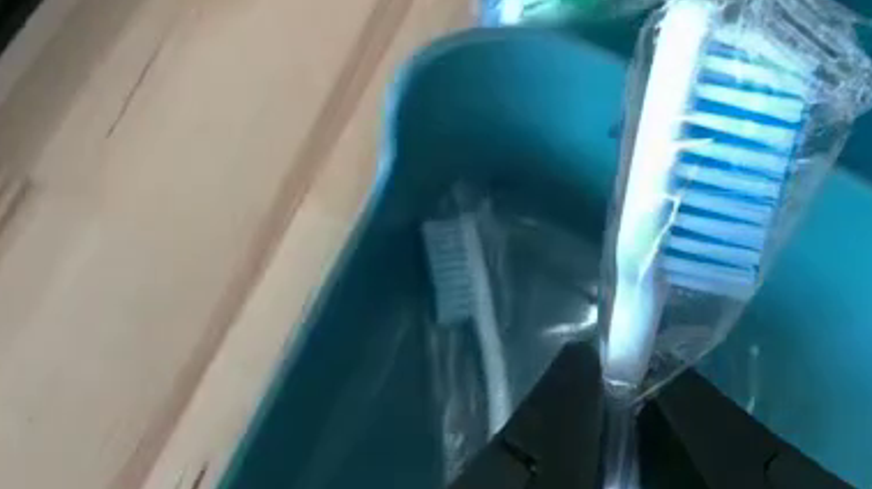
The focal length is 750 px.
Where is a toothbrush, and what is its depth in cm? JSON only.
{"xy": [723, 107], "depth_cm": 8.3}
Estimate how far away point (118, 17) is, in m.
0.225
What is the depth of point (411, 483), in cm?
20.4
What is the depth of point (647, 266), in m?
0.089
